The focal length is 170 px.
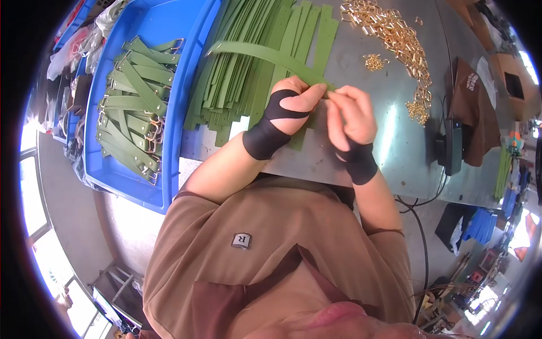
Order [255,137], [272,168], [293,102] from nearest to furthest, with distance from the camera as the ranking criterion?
[293,102] < [255,137] < [272,168]

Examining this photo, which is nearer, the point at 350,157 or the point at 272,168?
the point at 350,157

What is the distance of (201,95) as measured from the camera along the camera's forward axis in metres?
0.272

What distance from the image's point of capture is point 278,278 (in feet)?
0.574

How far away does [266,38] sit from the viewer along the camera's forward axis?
0.277m

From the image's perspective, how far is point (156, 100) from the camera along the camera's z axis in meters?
0.238

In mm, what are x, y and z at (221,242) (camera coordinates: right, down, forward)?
(-86, 97, 201)

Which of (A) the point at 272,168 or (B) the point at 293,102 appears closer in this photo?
(B) the point at 293,102

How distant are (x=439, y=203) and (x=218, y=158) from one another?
2070 millimetres

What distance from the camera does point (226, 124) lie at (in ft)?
1.026

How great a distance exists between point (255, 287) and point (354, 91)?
290 millimetres

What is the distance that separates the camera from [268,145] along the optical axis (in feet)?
0.865

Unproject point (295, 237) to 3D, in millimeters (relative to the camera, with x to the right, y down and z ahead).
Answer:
(13, 98, 234)

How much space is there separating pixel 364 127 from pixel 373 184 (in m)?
0.112

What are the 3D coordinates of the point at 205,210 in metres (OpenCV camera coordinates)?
(-0.130, 0.067, 0.250)

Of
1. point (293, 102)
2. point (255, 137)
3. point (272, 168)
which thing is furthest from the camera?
point (272, 168)

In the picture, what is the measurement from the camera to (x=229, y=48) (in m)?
0.228

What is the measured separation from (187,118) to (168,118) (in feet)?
0.198

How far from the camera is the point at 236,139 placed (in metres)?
0.272

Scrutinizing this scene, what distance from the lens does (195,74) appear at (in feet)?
0.938

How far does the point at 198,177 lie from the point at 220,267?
0.561 ft

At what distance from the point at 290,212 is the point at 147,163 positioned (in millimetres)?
314
